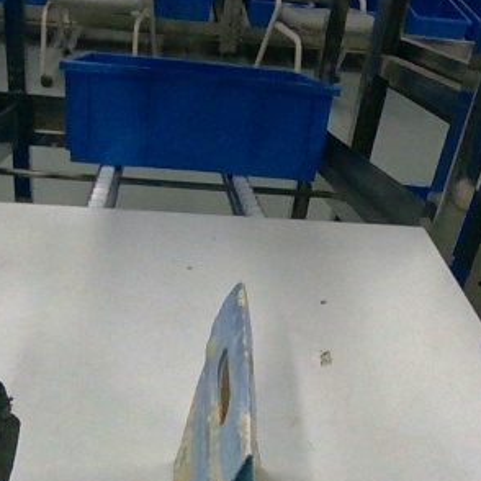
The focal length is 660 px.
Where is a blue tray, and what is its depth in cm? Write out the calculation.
Pixel: (141, 112)
Edges: (67, 105), (326, 129)
Size in pixels = √((326 − 67)² + (129 − 105)²) = 260 px
True size ≈ 43.7 cm
Distance = focal length × true size ÷ size in pixels = 660 × 43.7 ÷ 260 = 110.9 cm
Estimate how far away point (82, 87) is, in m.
1.080
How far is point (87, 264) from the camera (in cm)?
63.5
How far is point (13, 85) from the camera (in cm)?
133.2
